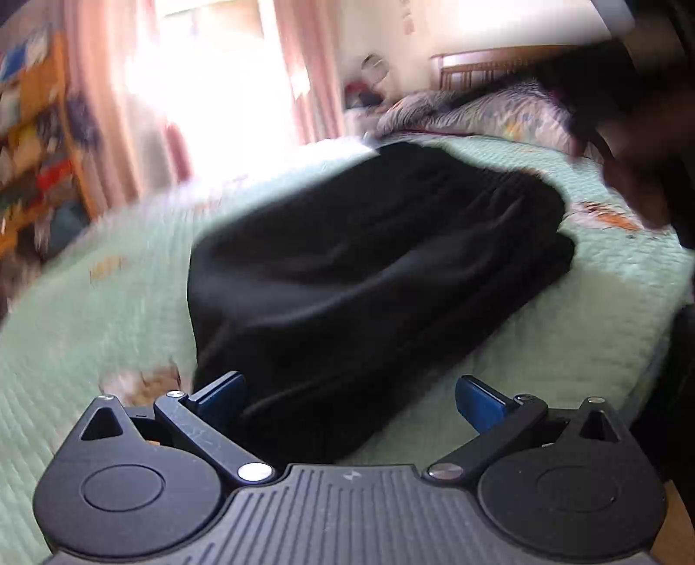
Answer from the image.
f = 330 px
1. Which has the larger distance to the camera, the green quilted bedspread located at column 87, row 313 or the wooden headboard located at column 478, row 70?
wooden headboard
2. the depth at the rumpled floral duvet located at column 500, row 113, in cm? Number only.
99.7
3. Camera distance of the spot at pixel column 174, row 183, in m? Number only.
1.964
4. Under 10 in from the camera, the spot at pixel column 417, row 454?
Yep.
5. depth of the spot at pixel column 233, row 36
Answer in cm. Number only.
174.5
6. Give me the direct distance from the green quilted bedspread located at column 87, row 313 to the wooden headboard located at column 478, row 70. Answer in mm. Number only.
2116
